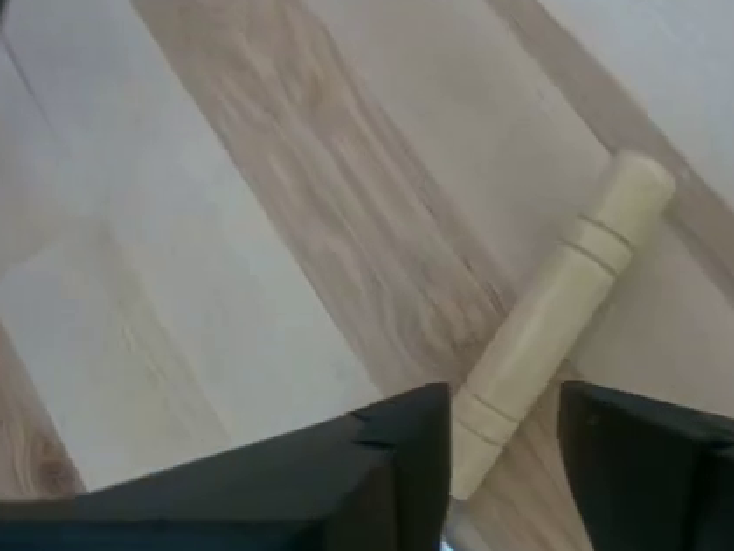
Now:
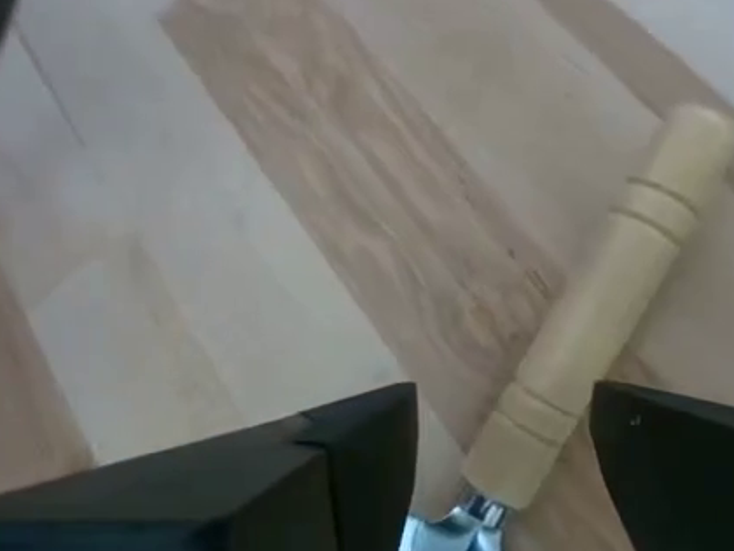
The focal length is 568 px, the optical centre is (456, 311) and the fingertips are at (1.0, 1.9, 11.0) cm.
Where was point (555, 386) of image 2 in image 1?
[500, 392]
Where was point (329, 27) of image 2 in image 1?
[306, 29]
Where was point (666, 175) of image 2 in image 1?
[611, 216]
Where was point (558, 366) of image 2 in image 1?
[505, 375]
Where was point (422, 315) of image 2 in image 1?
[383, 318]
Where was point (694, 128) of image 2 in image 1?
[639, 176]
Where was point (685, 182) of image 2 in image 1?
[627, 224]
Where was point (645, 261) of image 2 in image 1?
[586, 291]
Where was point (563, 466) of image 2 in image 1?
[503, 462]
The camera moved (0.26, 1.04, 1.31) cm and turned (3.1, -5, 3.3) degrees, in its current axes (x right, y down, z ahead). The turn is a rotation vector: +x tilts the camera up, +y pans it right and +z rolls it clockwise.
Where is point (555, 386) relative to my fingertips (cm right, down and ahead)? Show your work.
Match in image 1: (500, 392)
Lens distortion: small
Corrected for the turn = (500, 392) rotated by (-3.1, 5, -3.3) degrees = (557, 421)
Shift in y = 421 − 386 = 35 px
Pixels from centre = 421 − 311 = 110 px
Depth = (focal length × move down − pixels from centre × move ahead) / shift = (568 × 1.04 − 110 × 1.31) / 35 = (590.72 − 144.1) / 35 = 446.62 / 35 = 12.8 cm
Right of the camera = (x − centre x) × depth / focal length = (555 − 456) × 12.8 / 568 = 2.2 cm
Down from the camera = (y − centre y) × depth / focal length = (386 − 311) × 12.8 / 568 = 1.7 cm
From the fingertips = (right, down, depth) − fingertips = (2.2, 1.7, 12.8) − (1.0, 1.9, 11.0) = (1.2, -0.2, 1.8) cm
Would the fingertips close on that exact spot? no
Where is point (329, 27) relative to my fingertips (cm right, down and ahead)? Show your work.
Match in image 1: (306, 29)
Lens distortion: small
Corrected for the turn = (306, 29) rotated by (-3.1, 5, -3.3) degrees = (347, 79)
Shift in y = 79 − 27 = 52 px
Pixels from centre = 79 − 311 = -232 px
Depth = (focal length × move down − pixels from centre × move ahead) / shift = (568 × 1.04 − (-232) × 1.31) / 52 = (590.72 − (-303.92)) / 52 = 894.64 / 52 = 17.2 cm
Right of the camera = (x − centre x) × depth / focal length = (329 − 456) × 17.2 / 568 = -3.8 cm
Down from the camera = (y − centre y) × depth / focal length = (27 − 311) × 17.2 / 568 = -8.6 cm
From the fingertips = (right, down, depth) − fingertips = (-3.8, -8.6, 17.2) − (1.0, 1.9, 11.0) = (-4.8, -10.5, 6.2) cm
Would the fingertips close on that exact spot? no
